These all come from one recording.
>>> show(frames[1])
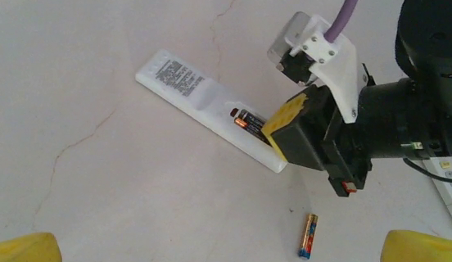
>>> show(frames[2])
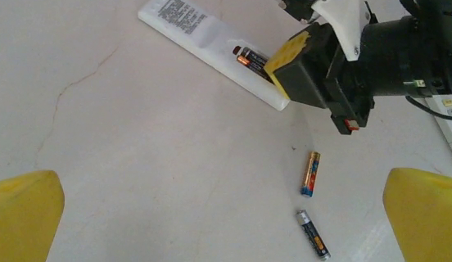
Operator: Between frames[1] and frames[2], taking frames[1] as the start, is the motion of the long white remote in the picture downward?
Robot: No.
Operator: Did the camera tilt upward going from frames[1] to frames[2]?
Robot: No.
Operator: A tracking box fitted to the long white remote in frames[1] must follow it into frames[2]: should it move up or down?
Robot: Up.
